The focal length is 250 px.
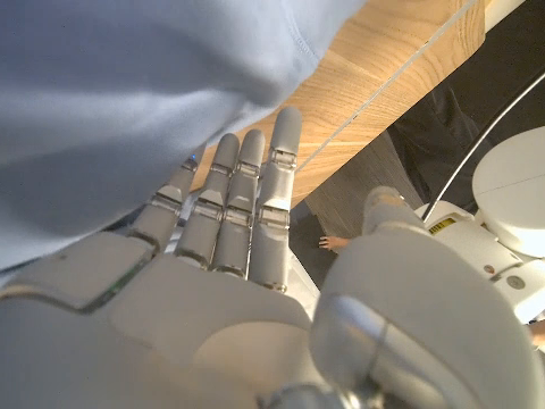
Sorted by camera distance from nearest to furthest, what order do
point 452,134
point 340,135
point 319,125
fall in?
point 319,125
point 340,135
point 452,134

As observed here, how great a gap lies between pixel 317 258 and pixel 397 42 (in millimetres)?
1246

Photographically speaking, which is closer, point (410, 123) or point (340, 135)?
point (340, 135)

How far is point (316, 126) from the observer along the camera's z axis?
1.113 ft

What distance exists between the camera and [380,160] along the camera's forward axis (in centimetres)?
157.0

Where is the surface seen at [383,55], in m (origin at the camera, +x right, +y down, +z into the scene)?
(0.115, -0.145, 0.286)

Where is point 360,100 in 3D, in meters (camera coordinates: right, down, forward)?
(0.114, -0.127, 0.354)

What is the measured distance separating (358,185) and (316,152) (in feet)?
4.29

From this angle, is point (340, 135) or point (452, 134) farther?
point (452, 134)

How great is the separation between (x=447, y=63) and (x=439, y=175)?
21.05 inches

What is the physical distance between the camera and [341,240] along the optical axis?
1.57 m

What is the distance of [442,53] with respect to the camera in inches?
15.64

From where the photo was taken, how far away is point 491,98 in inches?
34.65

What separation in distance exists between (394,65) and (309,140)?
0.410ft

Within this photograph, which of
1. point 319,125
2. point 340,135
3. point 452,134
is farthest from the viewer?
point 452,134

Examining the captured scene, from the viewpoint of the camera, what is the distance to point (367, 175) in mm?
1619

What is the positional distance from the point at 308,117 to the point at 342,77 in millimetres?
50

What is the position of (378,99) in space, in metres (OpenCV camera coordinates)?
(0.153, -0.142, 0.393)

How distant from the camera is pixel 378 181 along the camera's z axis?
5.249ft

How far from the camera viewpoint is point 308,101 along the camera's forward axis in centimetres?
26.9

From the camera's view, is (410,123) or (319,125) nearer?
(319,125)

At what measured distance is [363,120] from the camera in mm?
442

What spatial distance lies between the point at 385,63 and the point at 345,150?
0.753 feet
